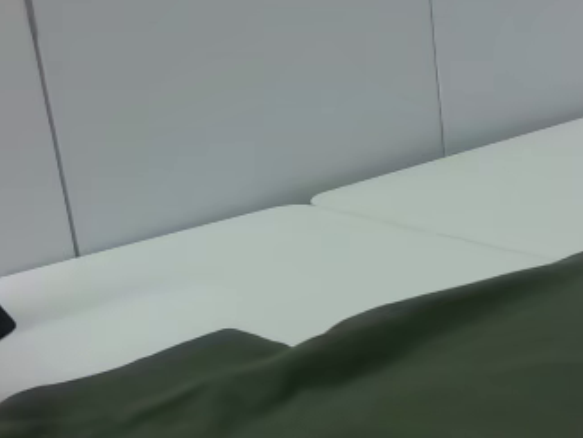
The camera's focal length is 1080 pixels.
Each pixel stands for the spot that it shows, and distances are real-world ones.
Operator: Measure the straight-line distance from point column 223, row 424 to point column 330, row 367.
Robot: 3.0 inches
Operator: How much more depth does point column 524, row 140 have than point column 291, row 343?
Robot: 18.3 inches
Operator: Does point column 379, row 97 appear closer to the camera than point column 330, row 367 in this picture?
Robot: No
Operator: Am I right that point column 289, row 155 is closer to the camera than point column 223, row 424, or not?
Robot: No
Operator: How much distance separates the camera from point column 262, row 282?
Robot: 29.7 inches
